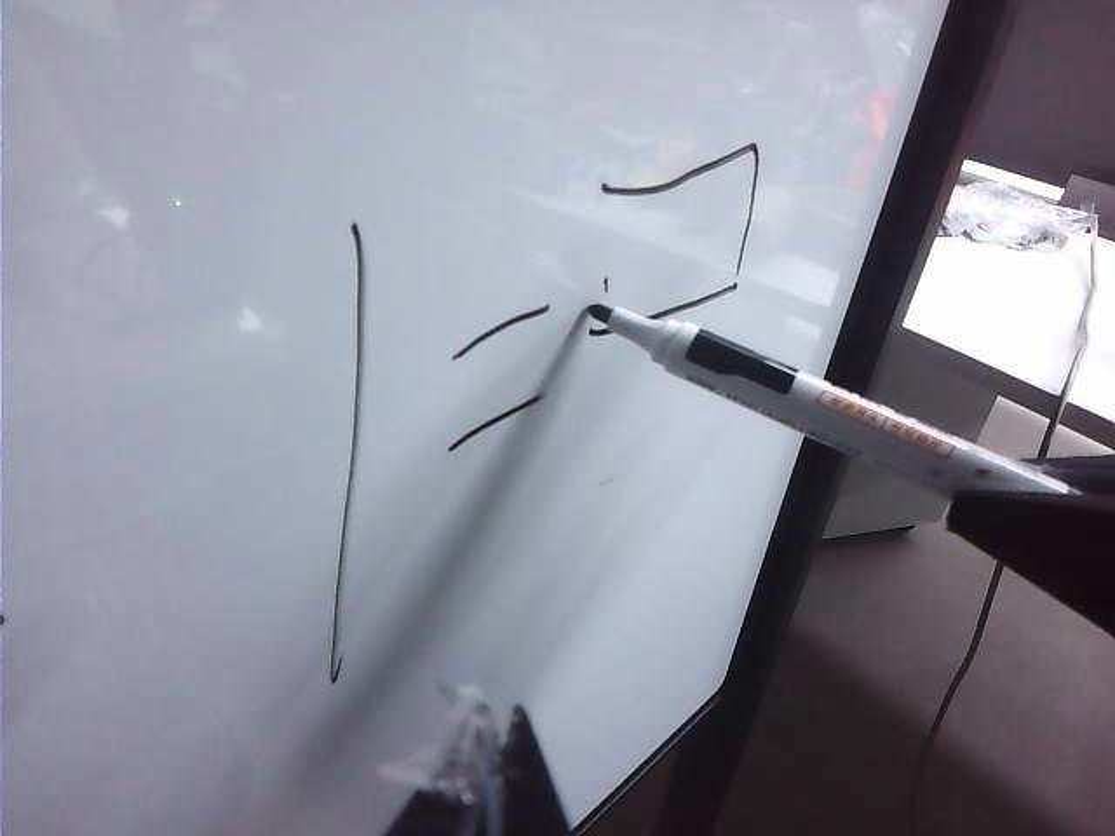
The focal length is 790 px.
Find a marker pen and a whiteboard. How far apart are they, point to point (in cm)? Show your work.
Marker pen: at (804, 401), depth ~ 20.5 cm
Whiteboard: at (563, 561), depth ~ 28.3 cm
Gap across the image ~ 8.4 cm
Depth gap = 28.3 - 20.5 = 7.8 cm
Distance = sqrt(gap across the image**2 + depth gap**2) = sqrt(8.4**2 + 7.8**2) = 11.5 cm
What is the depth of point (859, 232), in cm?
34.8
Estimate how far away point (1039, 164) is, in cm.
133.6
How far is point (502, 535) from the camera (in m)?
0.245
